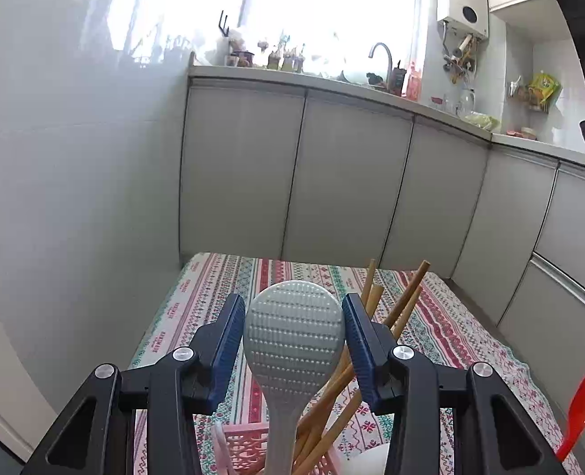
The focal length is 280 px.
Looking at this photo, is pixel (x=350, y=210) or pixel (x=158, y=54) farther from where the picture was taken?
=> pixel (x=350, y=210)
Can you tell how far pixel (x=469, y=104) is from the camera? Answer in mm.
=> 1202 mm
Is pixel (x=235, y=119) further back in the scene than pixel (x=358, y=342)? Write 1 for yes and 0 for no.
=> 1
